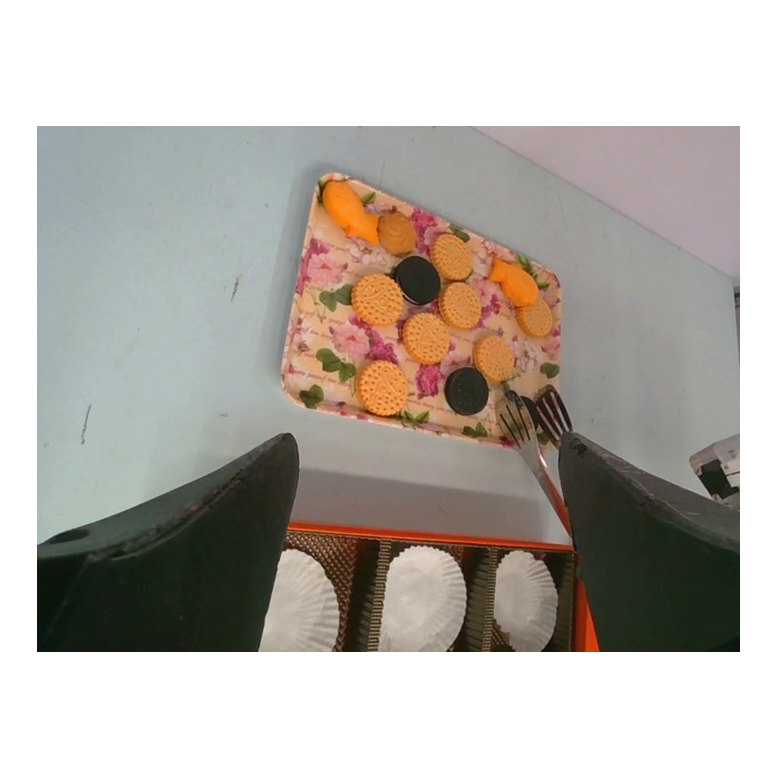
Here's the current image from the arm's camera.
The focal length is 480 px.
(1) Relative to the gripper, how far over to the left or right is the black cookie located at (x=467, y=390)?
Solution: right by 3.5 cm
